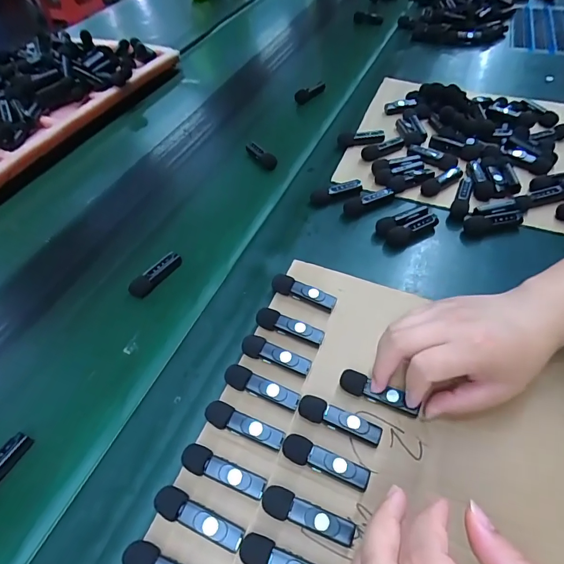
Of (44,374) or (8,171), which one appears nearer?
(44,374)

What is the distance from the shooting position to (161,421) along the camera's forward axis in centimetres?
32.7

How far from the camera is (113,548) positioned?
10.65 inches

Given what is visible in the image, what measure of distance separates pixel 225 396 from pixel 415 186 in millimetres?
335

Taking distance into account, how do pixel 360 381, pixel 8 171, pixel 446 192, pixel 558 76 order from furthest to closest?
pixel 558 76 > pixel 8 171 > pixel 446 192 > pixel 360 381

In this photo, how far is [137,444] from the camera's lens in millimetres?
317

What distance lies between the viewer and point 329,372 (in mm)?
352

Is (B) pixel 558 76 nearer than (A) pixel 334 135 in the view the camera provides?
No

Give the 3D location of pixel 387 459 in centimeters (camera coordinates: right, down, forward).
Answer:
(8.0, 13.5, 30.2)

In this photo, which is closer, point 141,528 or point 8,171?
point 141,528

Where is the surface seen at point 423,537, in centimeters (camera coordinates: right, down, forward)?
(6.1, 11.0, 17.1)

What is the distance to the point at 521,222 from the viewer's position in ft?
1.454

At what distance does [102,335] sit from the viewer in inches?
15.68

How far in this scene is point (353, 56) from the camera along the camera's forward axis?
893 millimetres

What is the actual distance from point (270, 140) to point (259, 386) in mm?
391

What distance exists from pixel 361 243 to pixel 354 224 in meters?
0.027

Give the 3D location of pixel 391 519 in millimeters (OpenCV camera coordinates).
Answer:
(54, 118, 197)

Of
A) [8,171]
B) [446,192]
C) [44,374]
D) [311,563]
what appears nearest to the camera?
[311,563]

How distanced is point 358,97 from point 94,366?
0.540 m

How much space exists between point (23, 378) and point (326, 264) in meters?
0.319

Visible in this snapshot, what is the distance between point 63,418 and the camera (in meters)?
0.347

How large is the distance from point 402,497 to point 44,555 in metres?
0.252

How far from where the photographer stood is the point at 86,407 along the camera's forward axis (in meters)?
0.351
